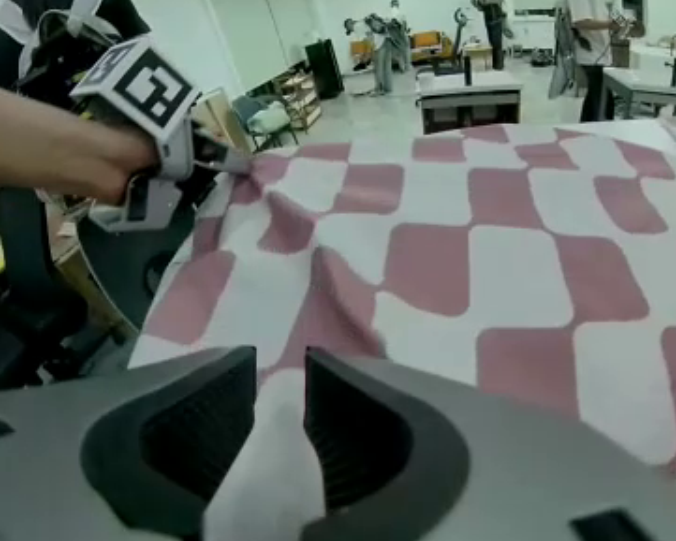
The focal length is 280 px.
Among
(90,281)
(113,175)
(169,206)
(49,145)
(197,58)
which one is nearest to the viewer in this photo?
(49,145)

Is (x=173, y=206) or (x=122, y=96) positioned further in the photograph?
(x=173, y=206)

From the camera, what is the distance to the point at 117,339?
1.20 meters

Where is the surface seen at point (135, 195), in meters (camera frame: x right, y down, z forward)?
(-0.169, -0.058, 0.194)

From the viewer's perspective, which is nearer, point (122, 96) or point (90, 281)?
point (122, 96)

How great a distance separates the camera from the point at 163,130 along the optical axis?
17.0 centimetres

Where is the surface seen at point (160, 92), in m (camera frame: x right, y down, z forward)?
(-0.132, -0.131, 0.158)

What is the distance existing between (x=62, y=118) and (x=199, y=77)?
2986 millimetres

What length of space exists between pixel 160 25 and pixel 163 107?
288.4 centimetres

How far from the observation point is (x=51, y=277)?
73.2cm

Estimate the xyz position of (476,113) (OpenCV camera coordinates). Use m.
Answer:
(1.011, -1.039, 1.725)

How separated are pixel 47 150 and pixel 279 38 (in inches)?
197.67

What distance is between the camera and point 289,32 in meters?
3.71

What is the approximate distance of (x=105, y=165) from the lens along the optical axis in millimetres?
159

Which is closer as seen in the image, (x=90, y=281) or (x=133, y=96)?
(x=133, y=96)

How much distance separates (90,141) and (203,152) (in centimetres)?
10.5

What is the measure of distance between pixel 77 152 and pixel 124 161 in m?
0.04

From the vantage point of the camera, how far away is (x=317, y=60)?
13.450ft

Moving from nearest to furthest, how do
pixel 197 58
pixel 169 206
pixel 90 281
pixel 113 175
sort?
pixel 113 175, pixel 169 206, pixel 90 281, pixel 197 58

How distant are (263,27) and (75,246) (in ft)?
13.35

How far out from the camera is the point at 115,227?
0.20 m

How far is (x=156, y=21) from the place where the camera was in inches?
61.25

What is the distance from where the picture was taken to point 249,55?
297.4cm
